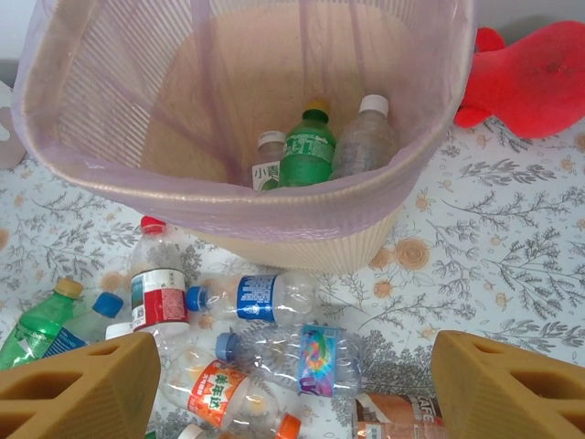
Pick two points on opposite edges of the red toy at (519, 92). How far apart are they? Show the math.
Physical size ~ 11.0 cm
Opposite edges: (519, 40), (519, 137)
Size in pixels = 137 - 40 = 97 px
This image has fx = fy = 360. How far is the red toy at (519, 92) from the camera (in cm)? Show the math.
Distance from the camera = focal length * physical size / size in pixels = 360 * 11.0 / 97 = 40.8 cm
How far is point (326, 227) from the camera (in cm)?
21.0
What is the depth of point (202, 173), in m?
0.405
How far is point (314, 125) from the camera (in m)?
0.406
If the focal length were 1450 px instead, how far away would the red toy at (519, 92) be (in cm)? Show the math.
Distance from the camera = focal length * physical size / size in pixels = 1450 * 11.0 / 97 = 164.4 cm
